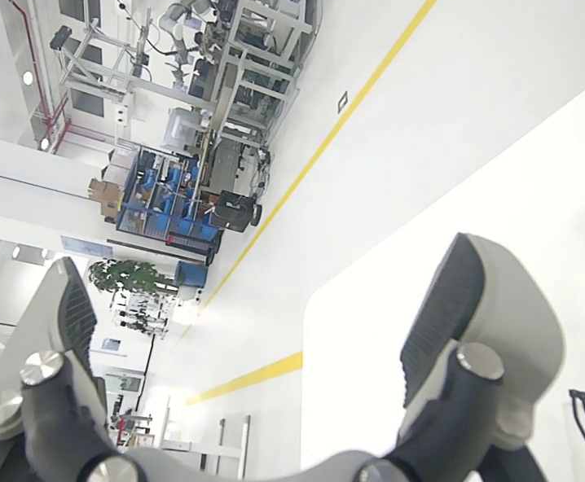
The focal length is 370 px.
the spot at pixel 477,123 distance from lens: 139 centimeters.
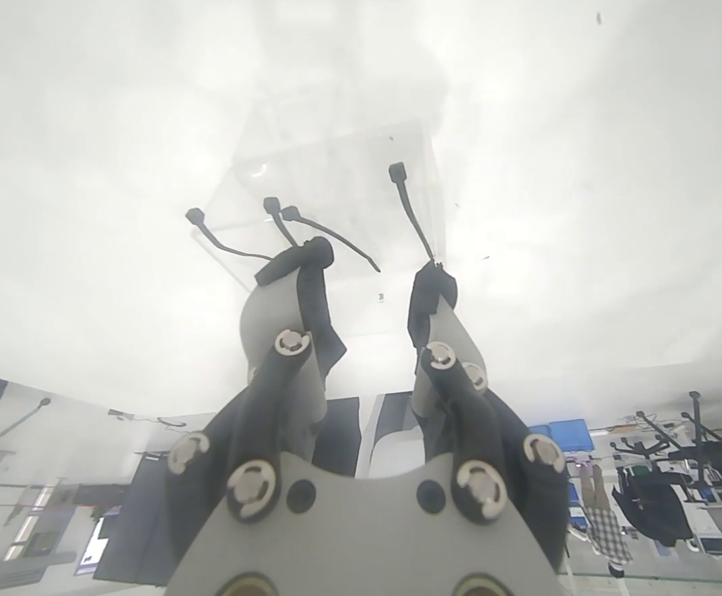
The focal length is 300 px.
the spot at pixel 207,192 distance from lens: 15 centimeters.
